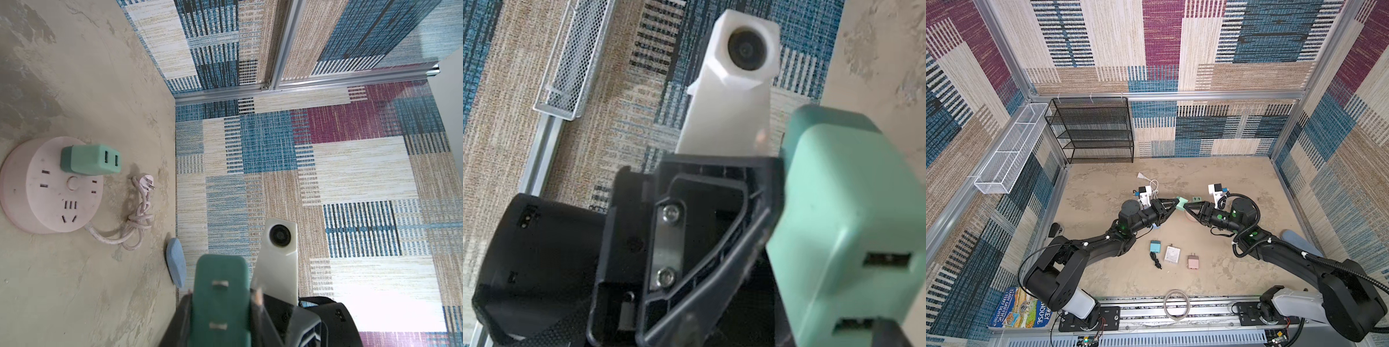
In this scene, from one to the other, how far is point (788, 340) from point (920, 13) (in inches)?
15.64

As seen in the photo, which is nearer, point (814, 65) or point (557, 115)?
point (557, 115)

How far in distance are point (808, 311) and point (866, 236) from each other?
0.075 feet

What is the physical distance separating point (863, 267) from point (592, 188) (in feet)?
2.244

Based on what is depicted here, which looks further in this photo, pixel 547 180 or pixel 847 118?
pixel 547 180

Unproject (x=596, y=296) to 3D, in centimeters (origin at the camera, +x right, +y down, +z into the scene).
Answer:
(-3.5, 4.2, 19.0)

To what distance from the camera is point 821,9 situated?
73.4cm

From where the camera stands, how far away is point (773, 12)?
28.68 inches

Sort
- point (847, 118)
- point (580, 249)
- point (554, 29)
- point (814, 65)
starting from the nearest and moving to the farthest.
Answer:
point (847, 118) < point (580, 249) < point (554, 29) < point (814, 65)

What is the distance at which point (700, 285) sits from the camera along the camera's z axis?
0.150 metres

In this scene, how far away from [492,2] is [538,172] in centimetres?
24.2

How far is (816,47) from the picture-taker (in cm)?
74.4

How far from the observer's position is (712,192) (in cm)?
17.8

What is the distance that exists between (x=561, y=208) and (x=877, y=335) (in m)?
0.189

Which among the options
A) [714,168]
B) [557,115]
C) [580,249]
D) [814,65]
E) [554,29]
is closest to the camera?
[714,168]

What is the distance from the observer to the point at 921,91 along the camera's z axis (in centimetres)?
40.9

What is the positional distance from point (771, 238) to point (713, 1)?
2.156 ft

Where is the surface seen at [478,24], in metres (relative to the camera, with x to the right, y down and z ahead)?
(-0.308, -0.209, 0.692)

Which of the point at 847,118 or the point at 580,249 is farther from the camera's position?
the point at 580,249

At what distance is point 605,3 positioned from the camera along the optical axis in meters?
0.669

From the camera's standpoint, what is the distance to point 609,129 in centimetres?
73.9

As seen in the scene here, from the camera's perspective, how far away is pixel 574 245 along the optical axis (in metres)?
0.241

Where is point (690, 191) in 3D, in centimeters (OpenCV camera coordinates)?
(0.0, 0.6, 17.8)
